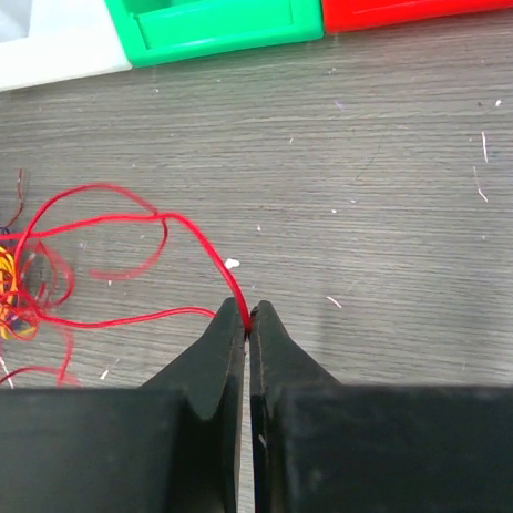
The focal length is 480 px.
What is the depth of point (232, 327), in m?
0.115
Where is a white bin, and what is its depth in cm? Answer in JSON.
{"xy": [48, 36], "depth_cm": 29.7}
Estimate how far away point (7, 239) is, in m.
0.339
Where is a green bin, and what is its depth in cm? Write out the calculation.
Position in the image: (181, 19)
Opposite edges: (114, 23), (322, 23)
Size in pixels = 322 - 114 = 208 px
Physical size ~ 12.1 cm
Depth = focal length * physical size / size in pixels = 480 * 12.1 / 208 = 27.9 cm
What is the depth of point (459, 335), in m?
0.241
